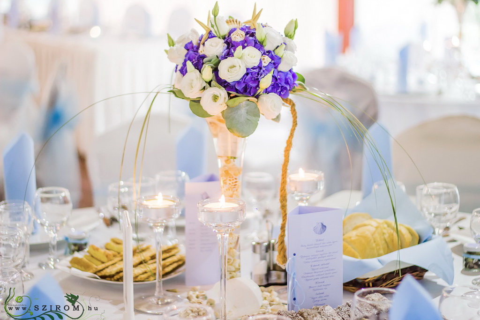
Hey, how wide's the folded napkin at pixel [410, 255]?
0.25 m
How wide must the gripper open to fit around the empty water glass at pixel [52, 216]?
0.08 m
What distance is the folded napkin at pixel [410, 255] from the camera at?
1.73 m
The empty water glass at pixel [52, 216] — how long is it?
0.19 m
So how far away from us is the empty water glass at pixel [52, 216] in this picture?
1.91 m
